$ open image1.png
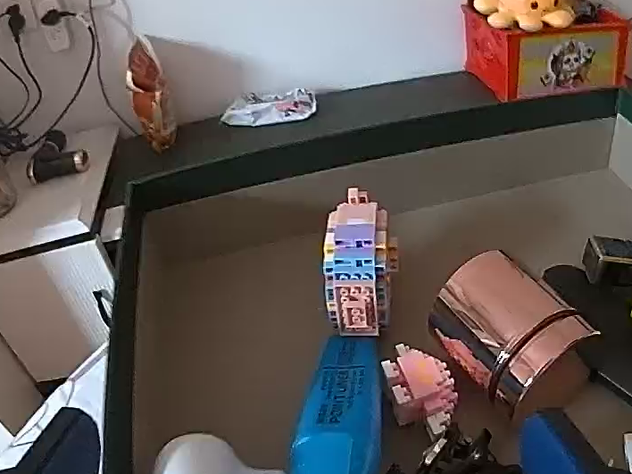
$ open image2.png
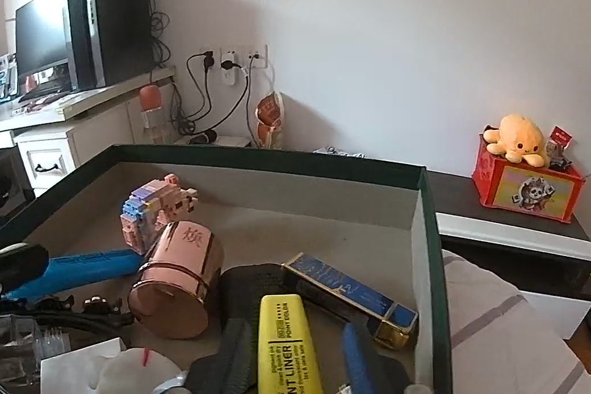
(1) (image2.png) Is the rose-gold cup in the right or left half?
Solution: left
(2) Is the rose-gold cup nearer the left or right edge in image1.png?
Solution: right
